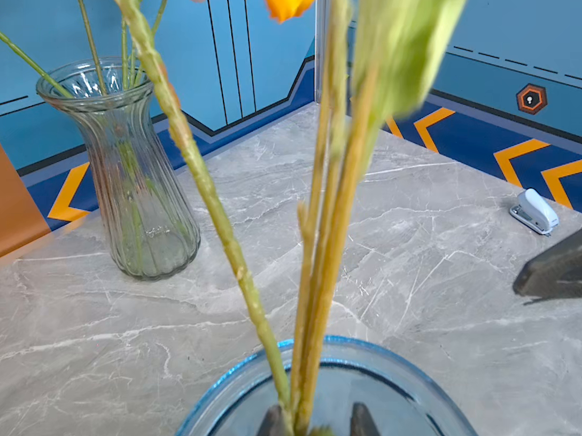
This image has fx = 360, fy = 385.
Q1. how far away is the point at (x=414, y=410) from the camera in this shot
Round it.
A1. From the lens, the point at (x=414, y=410) is about 0.12 metres away.

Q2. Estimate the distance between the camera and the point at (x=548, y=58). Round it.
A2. The picture puts the point at (x=548, y=58) at a depth of 0.51 metres.

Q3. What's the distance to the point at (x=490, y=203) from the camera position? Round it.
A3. The camera sees the point at (x=490, y=203) at a depth of 0.54 metres.

